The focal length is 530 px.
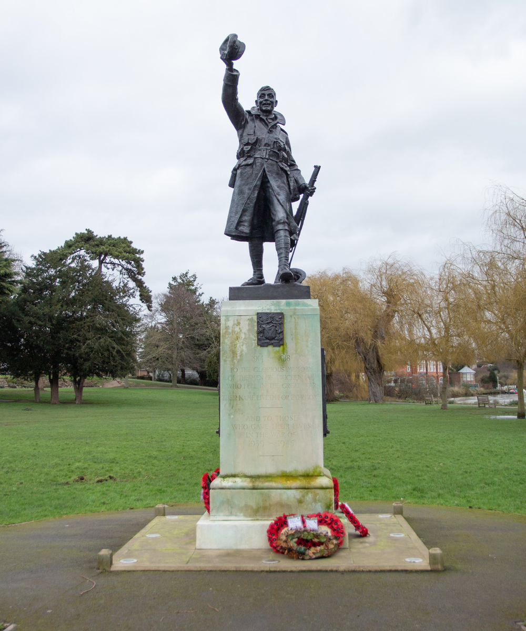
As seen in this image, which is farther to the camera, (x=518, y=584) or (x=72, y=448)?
(x=72, y=448)

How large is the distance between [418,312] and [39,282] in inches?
1045

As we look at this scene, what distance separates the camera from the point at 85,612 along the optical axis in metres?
3.85

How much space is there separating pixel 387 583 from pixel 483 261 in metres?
21.5

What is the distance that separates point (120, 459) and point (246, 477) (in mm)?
8682

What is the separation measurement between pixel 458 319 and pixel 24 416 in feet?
71.8

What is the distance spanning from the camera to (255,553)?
4992 mm

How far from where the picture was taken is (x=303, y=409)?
17.8ft

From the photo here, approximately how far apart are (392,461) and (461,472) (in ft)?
6.16

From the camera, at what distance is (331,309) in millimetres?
36656

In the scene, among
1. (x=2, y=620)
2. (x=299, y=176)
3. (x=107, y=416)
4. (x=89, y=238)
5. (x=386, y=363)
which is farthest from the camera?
(x=89, y=238)

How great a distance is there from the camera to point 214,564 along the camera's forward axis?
4664 mm

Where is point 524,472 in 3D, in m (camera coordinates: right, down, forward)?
(5.42, 3.25, 11.06)

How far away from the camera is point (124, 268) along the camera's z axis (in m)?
46.4

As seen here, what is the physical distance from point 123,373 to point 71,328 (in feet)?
16.0

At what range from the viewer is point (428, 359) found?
2992 cm

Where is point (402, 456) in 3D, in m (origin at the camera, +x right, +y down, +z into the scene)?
(3.59, 3.62, 13.73)

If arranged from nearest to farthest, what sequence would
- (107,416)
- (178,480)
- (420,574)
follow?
(420,574), (178,480), (107,416)

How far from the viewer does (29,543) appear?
19.0 feet

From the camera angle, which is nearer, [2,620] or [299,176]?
[2,620]

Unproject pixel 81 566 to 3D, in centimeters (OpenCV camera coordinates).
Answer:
(-167, 231, 491)

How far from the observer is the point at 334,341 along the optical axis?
119ft

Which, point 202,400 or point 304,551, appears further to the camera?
point 202,400
